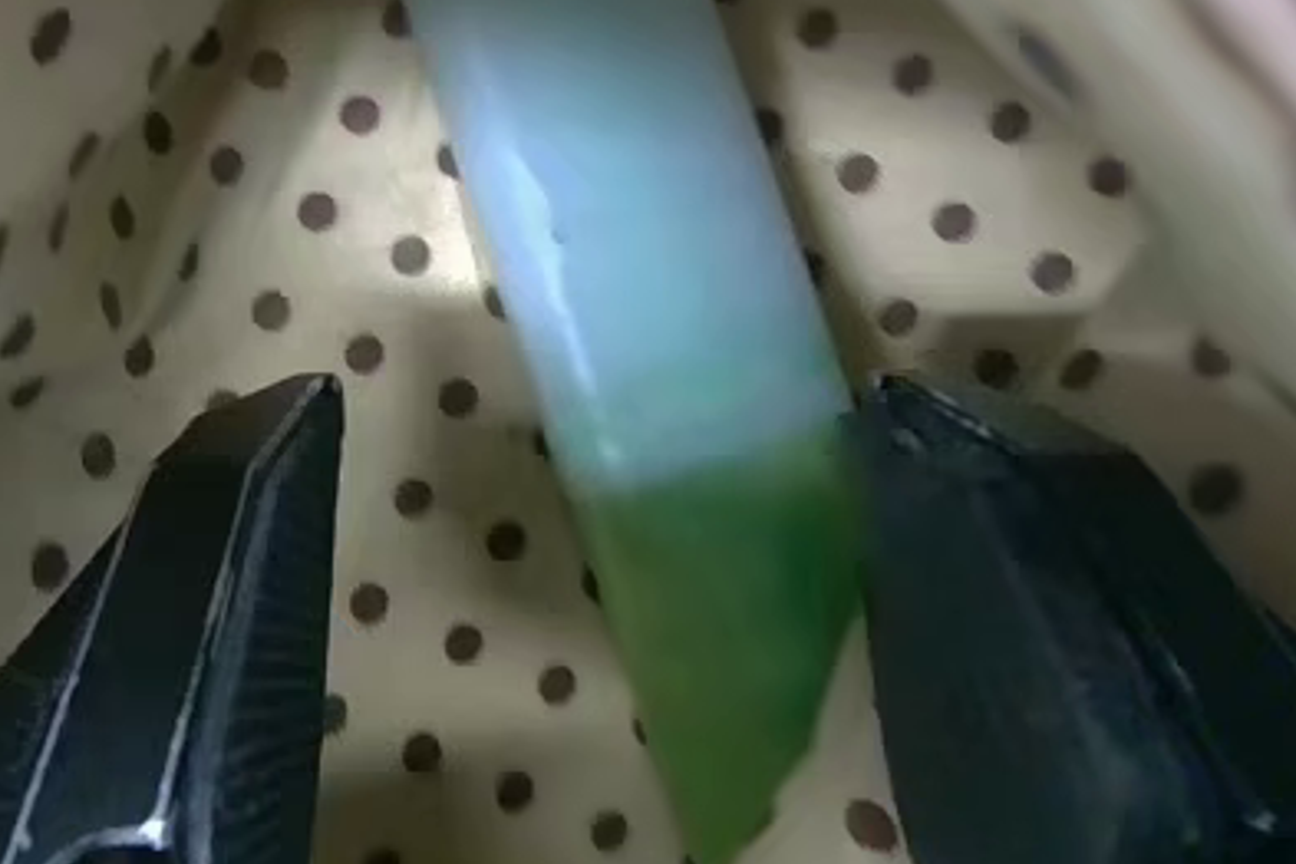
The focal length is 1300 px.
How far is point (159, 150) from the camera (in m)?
0.113
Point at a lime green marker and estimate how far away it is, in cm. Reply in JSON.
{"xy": [572, 169], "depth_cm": 10.5}
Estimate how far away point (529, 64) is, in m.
0.105
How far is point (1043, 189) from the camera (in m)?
0.116
